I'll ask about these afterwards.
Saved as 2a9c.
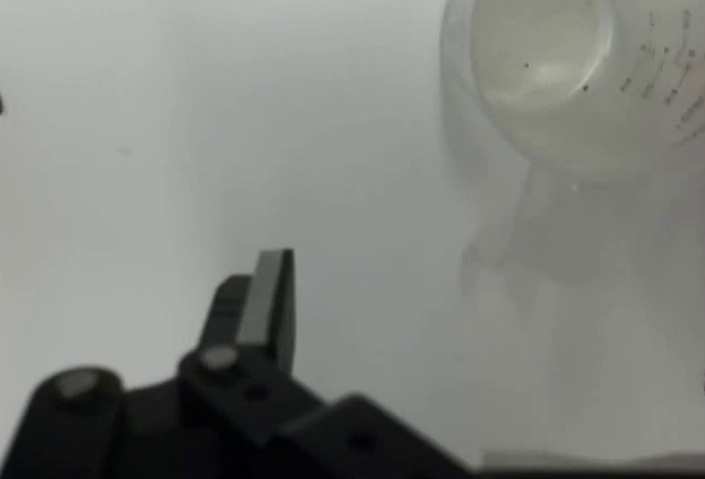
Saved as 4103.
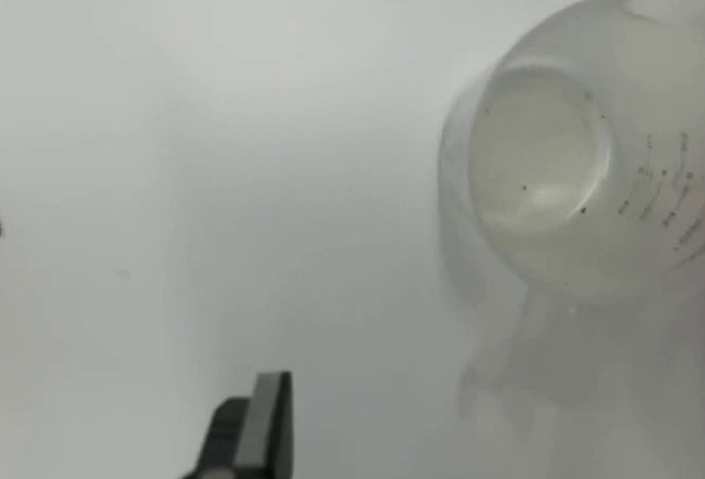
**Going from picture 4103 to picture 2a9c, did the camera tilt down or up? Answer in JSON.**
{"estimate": "down"}

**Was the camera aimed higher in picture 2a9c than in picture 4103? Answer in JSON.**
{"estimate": "no"}

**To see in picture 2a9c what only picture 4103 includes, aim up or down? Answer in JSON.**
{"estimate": "up"}

